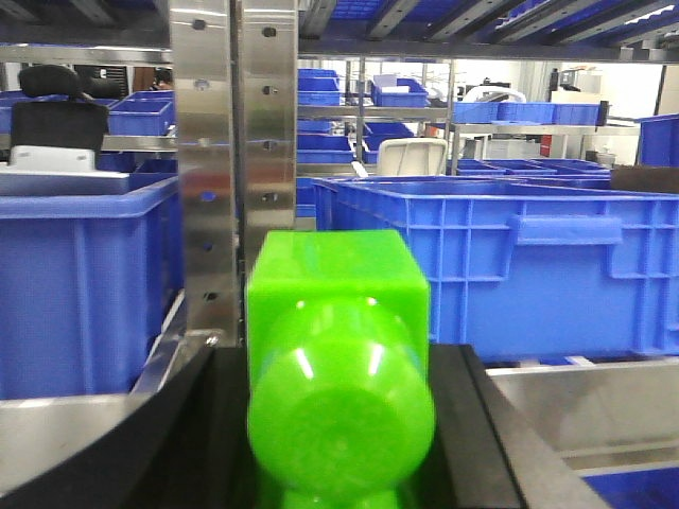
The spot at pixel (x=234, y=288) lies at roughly 47.7 centimetres from the camera.
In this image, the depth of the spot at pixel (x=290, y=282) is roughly 8.8 centimetres.
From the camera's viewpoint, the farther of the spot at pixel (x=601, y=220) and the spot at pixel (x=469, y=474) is the spot at pixel (x=601, y=220).
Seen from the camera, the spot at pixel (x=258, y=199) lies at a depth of 46.7 centimetres.
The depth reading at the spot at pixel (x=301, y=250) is 10.6 centimetres.
